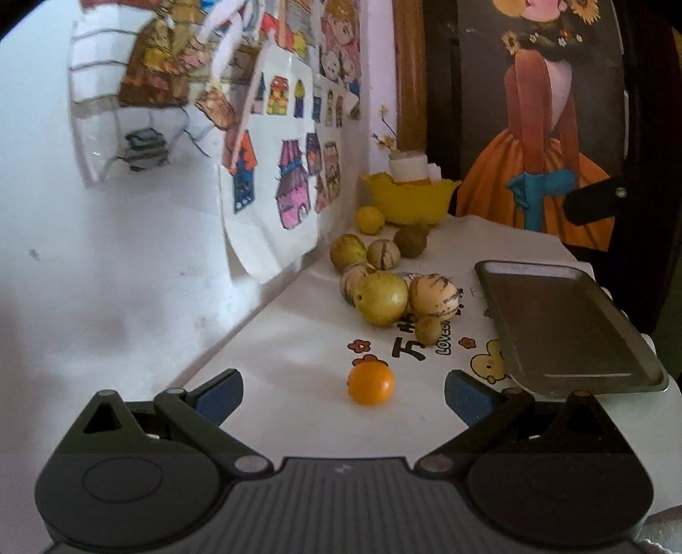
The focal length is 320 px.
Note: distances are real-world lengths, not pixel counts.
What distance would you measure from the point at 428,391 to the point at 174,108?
0.977 feet

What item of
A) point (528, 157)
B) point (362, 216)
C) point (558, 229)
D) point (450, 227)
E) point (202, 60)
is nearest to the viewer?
point (202, 60)

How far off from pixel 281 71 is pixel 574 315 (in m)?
0.46

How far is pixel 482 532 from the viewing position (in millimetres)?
37

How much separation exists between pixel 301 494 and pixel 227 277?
26.7cm

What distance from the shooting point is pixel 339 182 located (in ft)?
1.75

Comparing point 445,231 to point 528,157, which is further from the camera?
point 528,157

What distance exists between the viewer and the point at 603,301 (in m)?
0.33

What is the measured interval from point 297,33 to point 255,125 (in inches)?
6.82

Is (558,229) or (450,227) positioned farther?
(558,229)

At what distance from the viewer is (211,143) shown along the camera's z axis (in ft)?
0.76

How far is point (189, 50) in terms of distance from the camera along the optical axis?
169 millimetres

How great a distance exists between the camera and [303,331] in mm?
316

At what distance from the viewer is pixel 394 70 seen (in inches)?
24.90

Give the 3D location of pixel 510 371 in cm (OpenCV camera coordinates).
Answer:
(14.2, 6.5, 23.8)

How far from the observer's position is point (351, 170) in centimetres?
60.8

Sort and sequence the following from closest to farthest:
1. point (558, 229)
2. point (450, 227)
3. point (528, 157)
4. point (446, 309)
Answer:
point (446, 309) → point (450, 227) → point (528, 157) → point (558, 229)

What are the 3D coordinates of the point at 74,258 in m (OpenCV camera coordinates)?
(-0.157, -0.022, 0.134)

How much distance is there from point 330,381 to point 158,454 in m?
0.20

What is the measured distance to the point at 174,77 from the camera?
169 mm

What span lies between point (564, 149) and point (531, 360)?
2.852ft

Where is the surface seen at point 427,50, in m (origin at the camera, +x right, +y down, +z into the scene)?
(0.259, -0.759, 0.736)

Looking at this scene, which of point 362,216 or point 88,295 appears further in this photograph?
point 362,216
